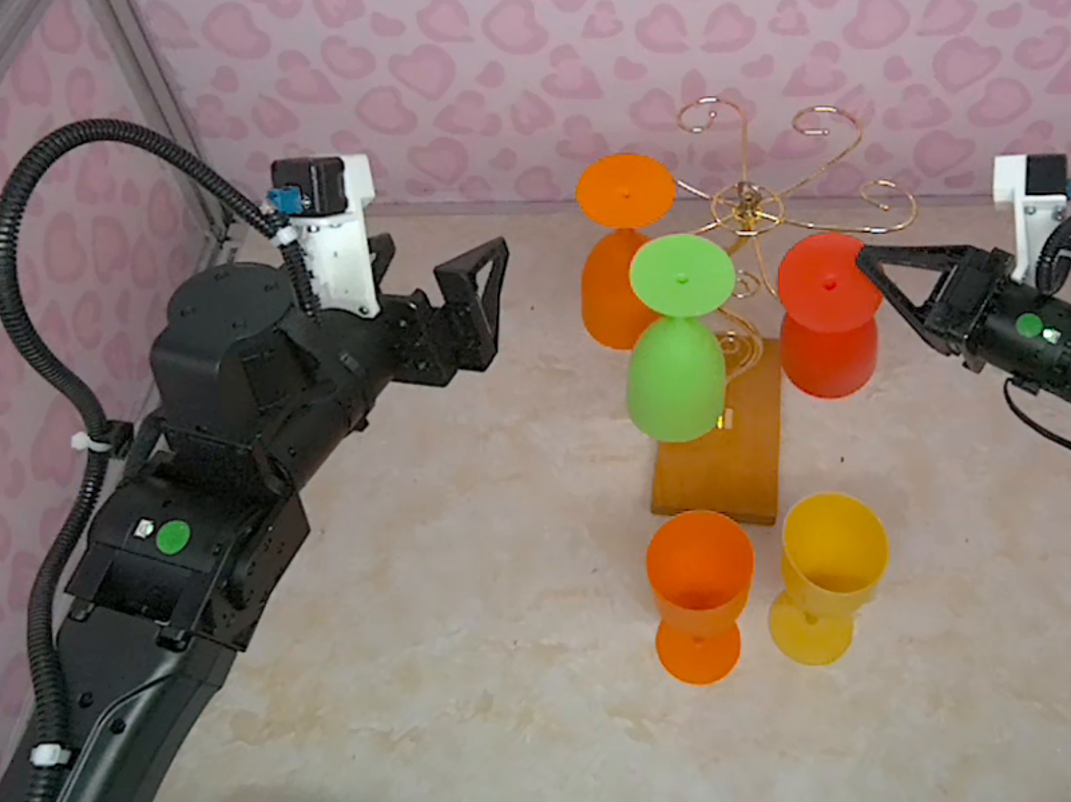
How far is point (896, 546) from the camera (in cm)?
96.0
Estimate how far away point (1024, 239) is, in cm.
64.2
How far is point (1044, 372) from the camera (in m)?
0.62
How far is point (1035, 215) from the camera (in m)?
0.66
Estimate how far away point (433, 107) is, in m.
1.15
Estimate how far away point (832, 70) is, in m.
1.12
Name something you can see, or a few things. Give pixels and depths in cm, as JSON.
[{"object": "yellow wine glass", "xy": [833, 555], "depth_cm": 83.5}, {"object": "green wine glass", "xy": [679, 365], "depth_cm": 76.2}]
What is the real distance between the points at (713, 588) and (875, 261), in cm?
30.5
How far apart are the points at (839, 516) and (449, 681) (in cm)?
37.0
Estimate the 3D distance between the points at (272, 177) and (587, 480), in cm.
54.0
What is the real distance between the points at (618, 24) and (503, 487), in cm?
50.0
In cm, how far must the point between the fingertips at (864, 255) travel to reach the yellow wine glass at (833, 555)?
27.8
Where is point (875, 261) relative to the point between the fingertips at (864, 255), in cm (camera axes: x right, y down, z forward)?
0.6, 0.4, -0.8
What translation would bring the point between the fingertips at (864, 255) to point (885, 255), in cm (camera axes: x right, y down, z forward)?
1.2, 0.0, -1.1
